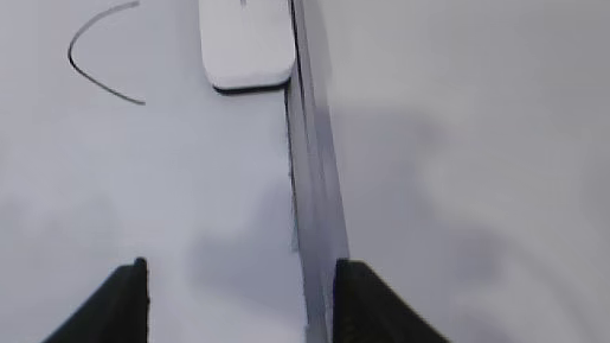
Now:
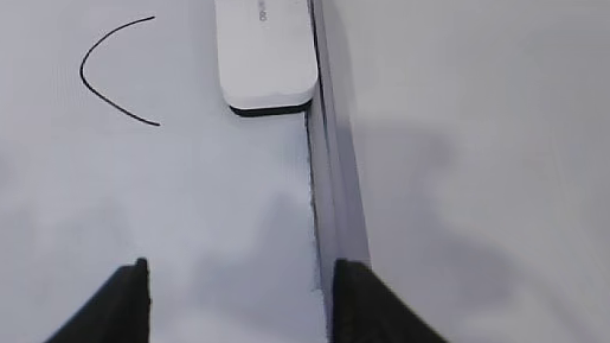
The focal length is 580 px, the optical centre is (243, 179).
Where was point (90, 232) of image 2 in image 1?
[82, 203]
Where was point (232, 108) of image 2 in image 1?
[215, 87]
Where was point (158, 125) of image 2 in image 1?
[143, 103]
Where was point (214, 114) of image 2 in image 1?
[198, 93]
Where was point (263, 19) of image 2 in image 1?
[243, 4]
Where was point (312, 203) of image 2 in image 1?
[290, 174]
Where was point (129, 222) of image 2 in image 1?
[119, 194]
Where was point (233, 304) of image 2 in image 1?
[217, 267]
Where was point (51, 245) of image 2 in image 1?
[46, 216]
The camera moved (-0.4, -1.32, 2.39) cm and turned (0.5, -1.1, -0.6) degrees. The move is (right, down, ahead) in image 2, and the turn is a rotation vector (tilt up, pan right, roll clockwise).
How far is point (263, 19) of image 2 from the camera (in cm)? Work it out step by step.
Same point in image 1: (243, 4)
Lens distortion: small
With the camera's turn undone = (243, 4) rotated by (-0.5, 1.1, 0.6) degrees = (256, 10)
Shift in y = 10 - 19 = -9 px, too small to triangulate
Depth by eye: about 38.1 cm
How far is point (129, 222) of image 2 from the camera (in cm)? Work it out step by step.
Same point in image 1: (119, 194)
Lens distortion: small
With the camera's turn undone = (119, 194) rotated by (-0.5, 1.1, 0.6) degrees = (130, 198)
Shift in y = 198 - 222 = -24 px
Pixels from centre = 198 - 179 = 19 px
Depth = (focal length * move down - pixels from centre * move ahead) / shift = (580 * (-1.32) - 19 * 2.39) / (-24) = (-765.6 - 45.41) / (-24) = -811.01 / (-24) = 33.8 cm
